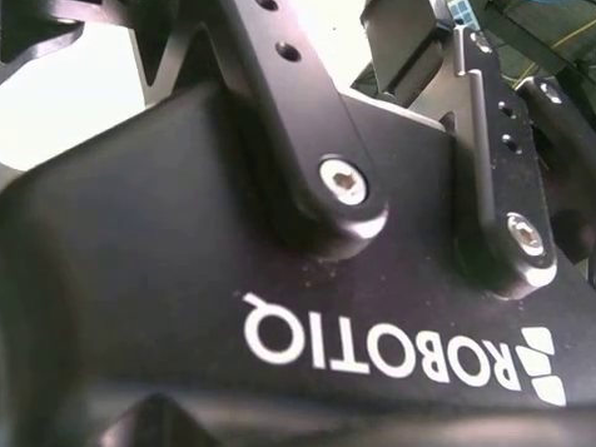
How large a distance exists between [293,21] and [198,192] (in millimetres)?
42

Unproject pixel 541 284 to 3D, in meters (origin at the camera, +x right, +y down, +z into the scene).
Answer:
(0.043, 0.011, 0.086)

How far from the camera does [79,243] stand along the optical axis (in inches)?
2.46

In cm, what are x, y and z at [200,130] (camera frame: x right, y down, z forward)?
(-1.6, -1.5, 8.1)

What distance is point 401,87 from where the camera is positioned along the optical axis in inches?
5.93

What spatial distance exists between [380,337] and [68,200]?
0.047m

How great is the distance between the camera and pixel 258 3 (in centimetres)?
9.6

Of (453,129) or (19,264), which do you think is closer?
(19,264)

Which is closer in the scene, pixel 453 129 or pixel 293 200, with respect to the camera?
pixel 293 200

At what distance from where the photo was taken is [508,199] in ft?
0.307

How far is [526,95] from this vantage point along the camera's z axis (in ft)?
0.451

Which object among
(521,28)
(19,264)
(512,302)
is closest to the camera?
(19,264)

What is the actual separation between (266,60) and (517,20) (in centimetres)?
141.8

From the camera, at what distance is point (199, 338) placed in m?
0.062

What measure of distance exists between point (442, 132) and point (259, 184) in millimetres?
51

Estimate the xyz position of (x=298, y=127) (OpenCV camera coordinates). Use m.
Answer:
(0.000, -0.015, 0.079)

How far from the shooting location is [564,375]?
0.279 ft

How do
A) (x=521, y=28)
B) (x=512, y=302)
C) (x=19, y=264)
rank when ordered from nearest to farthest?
(x=19, y=264) < (x=512, y=302) < (x=521, y=28)

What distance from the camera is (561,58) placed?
1.365 metres

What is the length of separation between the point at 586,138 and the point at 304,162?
95 millimetres

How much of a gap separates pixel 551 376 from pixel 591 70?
1612 mm

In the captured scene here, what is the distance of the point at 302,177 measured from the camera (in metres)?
0.073

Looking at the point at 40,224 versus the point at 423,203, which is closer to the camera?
the point at 40,224
